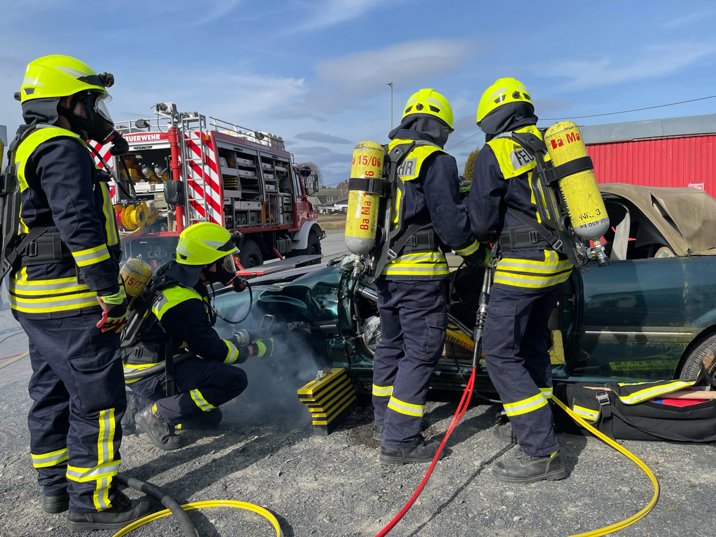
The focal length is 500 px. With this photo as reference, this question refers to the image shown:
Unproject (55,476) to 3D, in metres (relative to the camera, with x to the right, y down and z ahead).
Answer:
(-1.55, 1.06, 2.56)

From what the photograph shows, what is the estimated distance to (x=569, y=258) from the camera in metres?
2.58

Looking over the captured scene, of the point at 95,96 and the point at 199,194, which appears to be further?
the point at 199,194

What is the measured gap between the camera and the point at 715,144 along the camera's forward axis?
12602 mm

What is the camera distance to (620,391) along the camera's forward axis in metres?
2.97

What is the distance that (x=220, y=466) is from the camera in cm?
292

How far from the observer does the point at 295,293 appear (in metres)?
3.61

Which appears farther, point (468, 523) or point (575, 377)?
point (575, 377)

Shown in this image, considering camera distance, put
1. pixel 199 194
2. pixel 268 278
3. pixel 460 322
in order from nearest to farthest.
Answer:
pixel 460 322, pixel 268 278, pixel 199 194

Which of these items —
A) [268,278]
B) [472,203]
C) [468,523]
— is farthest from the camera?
[268,278]

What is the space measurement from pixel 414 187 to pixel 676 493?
6.60ft

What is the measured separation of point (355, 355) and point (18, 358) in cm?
395

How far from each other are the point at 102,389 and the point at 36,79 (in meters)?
1.51

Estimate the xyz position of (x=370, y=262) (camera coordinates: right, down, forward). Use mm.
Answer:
(72, -37, 2965)

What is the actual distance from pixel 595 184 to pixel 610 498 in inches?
59.9

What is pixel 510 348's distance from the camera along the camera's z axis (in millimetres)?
2674

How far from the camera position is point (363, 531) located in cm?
225

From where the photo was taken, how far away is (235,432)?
3.41 meters

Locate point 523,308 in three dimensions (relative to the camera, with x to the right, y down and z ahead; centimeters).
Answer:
(87, 21, 264)

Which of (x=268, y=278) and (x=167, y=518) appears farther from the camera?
(x=268, y=278)

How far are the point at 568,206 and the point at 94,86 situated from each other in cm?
245

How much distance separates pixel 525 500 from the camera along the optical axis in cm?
242

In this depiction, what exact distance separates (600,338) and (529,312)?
0.70m
